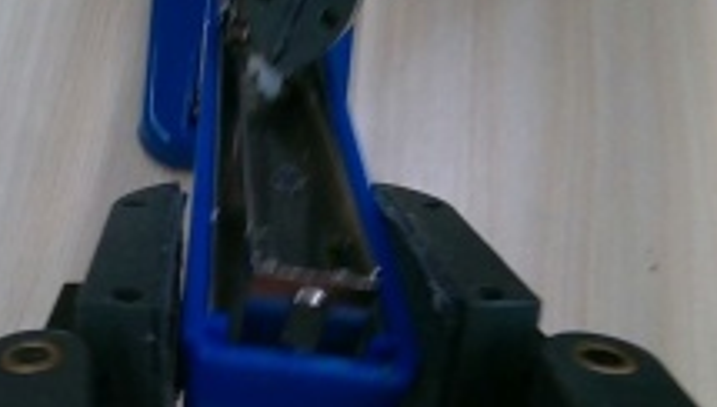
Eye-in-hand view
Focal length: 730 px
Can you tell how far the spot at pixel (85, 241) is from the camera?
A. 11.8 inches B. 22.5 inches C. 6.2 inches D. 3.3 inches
C
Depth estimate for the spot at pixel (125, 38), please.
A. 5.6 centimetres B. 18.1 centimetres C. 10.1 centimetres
B
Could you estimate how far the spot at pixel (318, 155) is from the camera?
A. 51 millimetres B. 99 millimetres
B
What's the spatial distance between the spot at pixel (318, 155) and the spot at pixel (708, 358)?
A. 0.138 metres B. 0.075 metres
A
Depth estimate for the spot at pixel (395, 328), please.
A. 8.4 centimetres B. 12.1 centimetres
A
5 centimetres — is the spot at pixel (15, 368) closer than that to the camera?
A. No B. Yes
A
